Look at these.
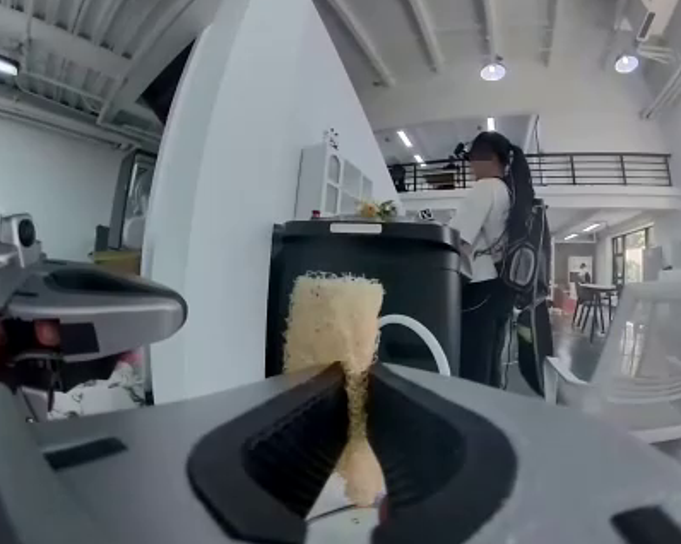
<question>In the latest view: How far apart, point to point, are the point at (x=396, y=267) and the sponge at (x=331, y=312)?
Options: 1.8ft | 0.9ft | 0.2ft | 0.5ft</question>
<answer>1.8ft</answer>
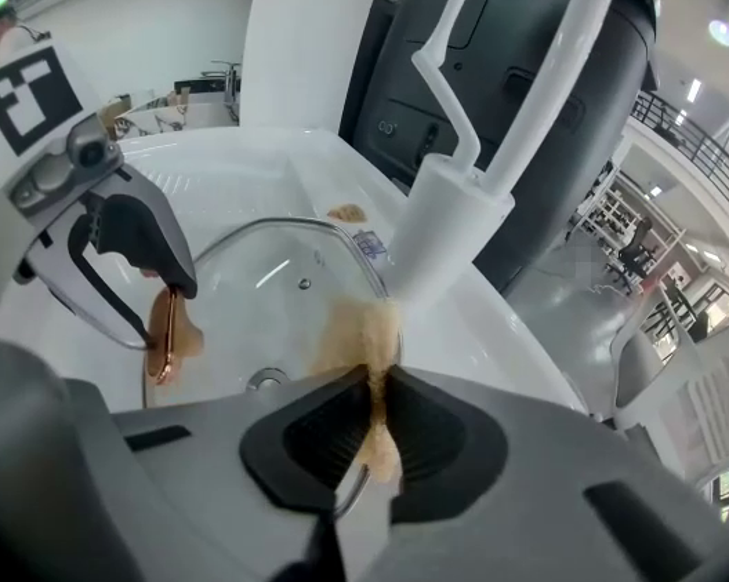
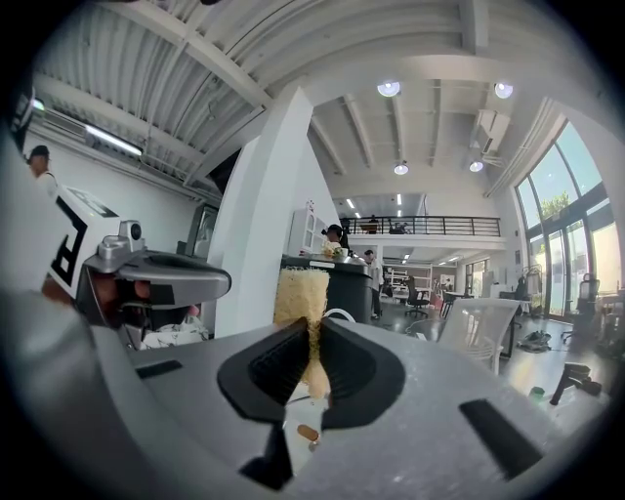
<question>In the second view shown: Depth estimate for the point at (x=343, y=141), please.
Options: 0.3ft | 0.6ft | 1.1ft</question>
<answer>1.1ft</answer>
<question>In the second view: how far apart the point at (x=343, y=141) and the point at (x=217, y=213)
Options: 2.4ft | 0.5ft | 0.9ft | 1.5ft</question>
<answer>0.9ft</answer>
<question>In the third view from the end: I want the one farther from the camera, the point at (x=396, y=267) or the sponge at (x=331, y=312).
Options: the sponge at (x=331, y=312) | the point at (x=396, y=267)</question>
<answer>the point at (x=396, y=267)</answer>
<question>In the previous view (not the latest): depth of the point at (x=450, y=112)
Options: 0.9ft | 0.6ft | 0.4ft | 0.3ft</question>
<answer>0.3ft</answer>
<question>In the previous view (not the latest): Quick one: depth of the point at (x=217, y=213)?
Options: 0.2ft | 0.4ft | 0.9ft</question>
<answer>0.9ft</answer>
